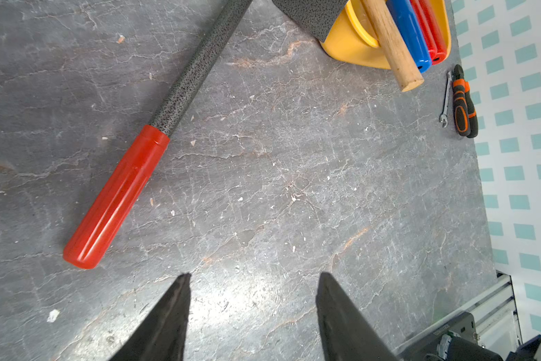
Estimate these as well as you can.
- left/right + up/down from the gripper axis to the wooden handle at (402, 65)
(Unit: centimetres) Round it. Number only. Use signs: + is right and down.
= +17, -6
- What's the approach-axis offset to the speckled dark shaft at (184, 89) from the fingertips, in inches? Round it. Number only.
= 6
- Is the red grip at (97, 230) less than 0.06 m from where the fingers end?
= no
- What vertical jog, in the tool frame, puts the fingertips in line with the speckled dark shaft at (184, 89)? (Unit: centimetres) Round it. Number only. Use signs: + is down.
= -5
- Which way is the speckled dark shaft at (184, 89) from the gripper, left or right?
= left
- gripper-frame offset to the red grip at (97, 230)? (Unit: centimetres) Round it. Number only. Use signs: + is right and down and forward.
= -12, +3, +7
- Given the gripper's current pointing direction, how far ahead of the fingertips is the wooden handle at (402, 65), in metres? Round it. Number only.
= 0.21
